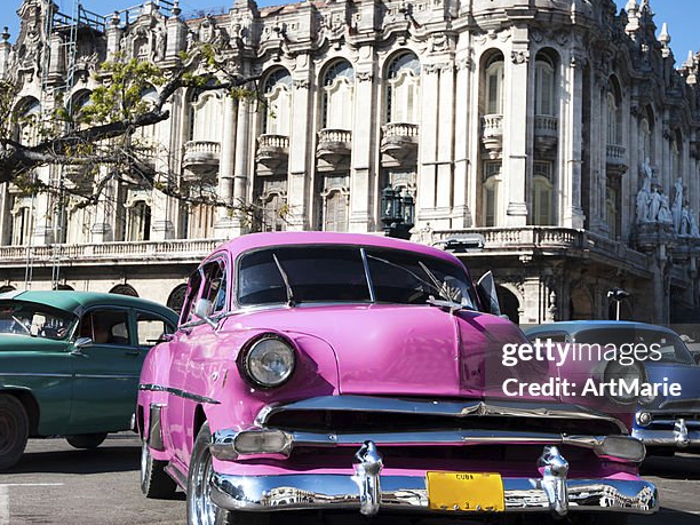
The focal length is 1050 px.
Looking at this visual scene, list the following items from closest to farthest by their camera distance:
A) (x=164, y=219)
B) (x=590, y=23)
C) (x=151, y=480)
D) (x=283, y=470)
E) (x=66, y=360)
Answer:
(x=283, y=470) → (x=151, y=480) → (x=66, y=360) → (x=590, y=23) → (x=164, y=219)

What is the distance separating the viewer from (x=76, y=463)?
446 inches

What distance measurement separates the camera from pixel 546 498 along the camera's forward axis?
4.92 metres

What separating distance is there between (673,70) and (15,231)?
33350 millimetres

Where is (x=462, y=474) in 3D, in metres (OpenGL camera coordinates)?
(0.52, -0.98, -4.87)

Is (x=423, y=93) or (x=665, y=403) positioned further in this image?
(x=423, y=93)

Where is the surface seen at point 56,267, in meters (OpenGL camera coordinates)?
(-12.92, -0.19, -46.41)

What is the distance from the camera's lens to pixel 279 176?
45.1 metres

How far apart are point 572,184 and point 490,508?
114ft

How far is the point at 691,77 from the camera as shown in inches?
2246

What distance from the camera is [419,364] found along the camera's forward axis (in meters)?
5.16

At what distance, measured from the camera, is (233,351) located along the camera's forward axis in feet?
17.2

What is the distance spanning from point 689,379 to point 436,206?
28.3 m

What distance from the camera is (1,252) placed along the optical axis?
49617 mm

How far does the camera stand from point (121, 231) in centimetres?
4838

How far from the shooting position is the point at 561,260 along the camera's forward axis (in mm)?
36619

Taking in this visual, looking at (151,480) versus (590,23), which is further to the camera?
(590,23)

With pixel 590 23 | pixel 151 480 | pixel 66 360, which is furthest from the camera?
pixel 590 23

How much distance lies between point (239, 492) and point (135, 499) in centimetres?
386

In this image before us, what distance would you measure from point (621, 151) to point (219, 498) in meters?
39.3

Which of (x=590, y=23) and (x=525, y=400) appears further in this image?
(x=590, y=23)

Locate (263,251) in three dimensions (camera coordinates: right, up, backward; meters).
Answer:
(-0.53, 0.07, -6.49)

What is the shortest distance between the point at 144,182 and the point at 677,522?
14.5 m
